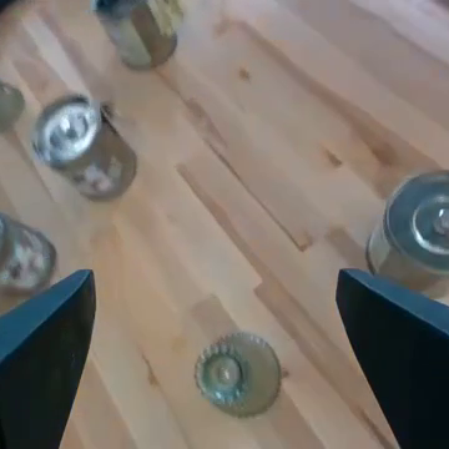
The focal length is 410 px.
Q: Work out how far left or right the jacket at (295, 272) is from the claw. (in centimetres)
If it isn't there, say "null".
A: null
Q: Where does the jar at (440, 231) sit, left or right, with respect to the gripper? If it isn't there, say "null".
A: right
